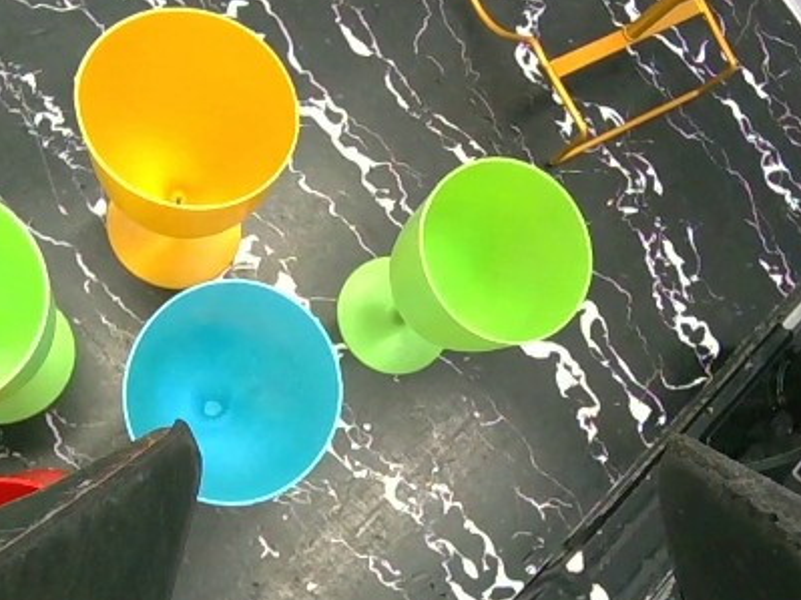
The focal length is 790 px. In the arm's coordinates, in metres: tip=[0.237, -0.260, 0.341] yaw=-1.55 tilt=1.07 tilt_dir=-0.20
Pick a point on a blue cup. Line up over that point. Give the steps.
Blue cup: pixel (231, 360)
Going straight down, the gripper lands at: (251, 460)
Error right in the image ≈ -0.006 m
Error up in the image ≈ 0.047 m
Image right, in the arm's axes = (cos(yaw), sin(yaw)) = (cos(-1.55), sin(-1.55)) = (0.021, -1.000)
Image up, in the arm's axes = (-sin(yaw), cos(yaw)) = (1.000, 0.021)
Move = error right * image right + error up * image up = -0.006 * (0.021, -1.000) + 0.047 * (1.000, 0.021) = (0.047, 0.007) m
Target = tip + move = (0.237, -0.260) + (0.047, 0.007) = (0.284, -0.253) m
Length of the move = sqrt(0.047^2 + 0.007^2) = 0.048 m
Lined up before the move (within 0.02 m)? 0.048 >= 0.02, so no
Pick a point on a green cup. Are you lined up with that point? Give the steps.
Green cup: pixel (484, 271)
Going straight down, the gripper lands at: (251, 460)
Error right in the image ≈ 0.117 m
Error up in the image ≈ 0.099 m
Image right, in the arm's axes = (cos(yaw), sin(yaw)) = (cos(-1.55), sin(-1.55)) = (0.021, -1.000)
Image up, in the arm's axes = (-sin(yaw), cos(yaw)) = (1.000, 0.021)
Move = error right * image right + error up * image up = 0.117 * (0.021, -1.000) + 0.099 * (1.000, 0.021) = (0.101, -0.115) m
Target = tip + move = (0.237, -0.260) + (0.101, -0.115) = (0.338, -0.375) m
Length of the move = sqrt(0.101^2 + (-0.115)^2) = 0.153 m
Lined up (within 0.02 m)? 0.153 >= 0.02, so no
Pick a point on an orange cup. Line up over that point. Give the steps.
Orange cup: pixel (181, 95)
Going straight down, the gripper lands at: (251, 460)
Error right in the image ≈ -0.039 m
Error up in the image ≈ 0.158 m
Image right, in the arm's axes = (cos(yaw), sin(yaw)) = (cos(-1.55), sin(-1.55)) = (0.021, -1.000)
Image up, in the arm's axes = (-sin(yaw), cos(yaw)) = (1.000, 0.021)
Move = error right * image right + error up * image up = -0.039 * (0.021, -1.000) + 0.158 * (1.000, 0.021) = (0.157, 0.042) m
Target = tip + move = (0.237, -0.260) + (0.157, 0.042) = (0.394, -0.218) m
Length of the move = sqrt(0.157^2 + 0.042^2) = 0.163 m
Lined up before the move (within 0.02 m)? 0.163 >= 0.02, so no
